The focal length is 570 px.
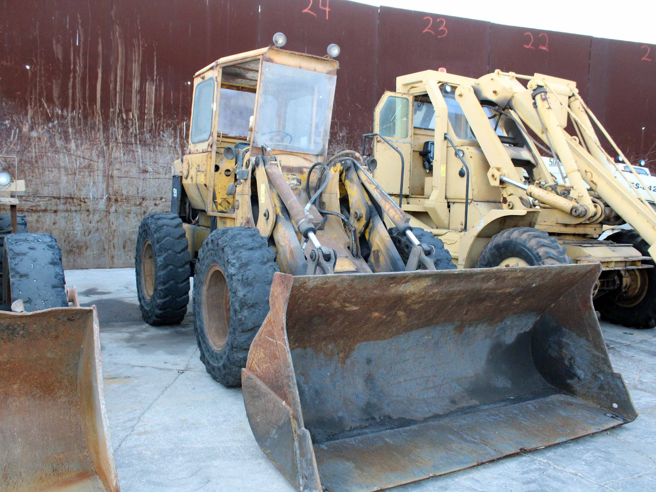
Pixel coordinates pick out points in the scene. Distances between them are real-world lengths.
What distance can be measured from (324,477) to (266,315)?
3.70ft

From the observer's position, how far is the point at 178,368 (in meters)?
4.36

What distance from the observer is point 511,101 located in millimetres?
6207

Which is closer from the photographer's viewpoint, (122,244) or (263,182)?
(263,182)

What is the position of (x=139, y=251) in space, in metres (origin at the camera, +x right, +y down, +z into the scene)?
(-1.97, 0.06, 5.91)

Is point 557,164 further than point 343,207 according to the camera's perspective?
Yes

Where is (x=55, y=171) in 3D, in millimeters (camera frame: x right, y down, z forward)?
(-4085, -1122, 8468)

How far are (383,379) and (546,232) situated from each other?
2.86m

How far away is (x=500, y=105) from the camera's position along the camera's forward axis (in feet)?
20.6

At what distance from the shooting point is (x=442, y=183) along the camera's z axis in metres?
6.43

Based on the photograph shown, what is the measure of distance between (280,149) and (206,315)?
1.46 m

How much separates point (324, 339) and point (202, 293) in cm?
138

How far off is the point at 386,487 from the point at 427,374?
0.99 metres

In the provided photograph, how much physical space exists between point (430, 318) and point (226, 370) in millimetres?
1372

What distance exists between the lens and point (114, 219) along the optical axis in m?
8.89

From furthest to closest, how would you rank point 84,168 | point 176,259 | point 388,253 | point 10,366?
1. point 84,168
2. point 176,259
3. point 388,253
4. point 10,366

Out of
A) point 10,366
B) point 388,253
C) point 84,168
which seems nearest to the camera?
point 10,366

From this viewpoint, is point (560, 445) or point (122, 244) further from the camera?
point (122, 244)

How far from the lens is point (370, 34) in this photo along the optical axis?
10130 millimetres

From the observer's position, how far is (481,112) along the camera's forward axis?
6.15 meters

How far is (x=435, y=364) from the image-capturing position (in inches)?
139

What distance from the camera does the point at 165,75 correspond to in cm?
893

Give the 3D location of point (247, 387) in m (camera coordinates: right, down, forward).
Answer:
(-0.43, 0.75, 3.00)
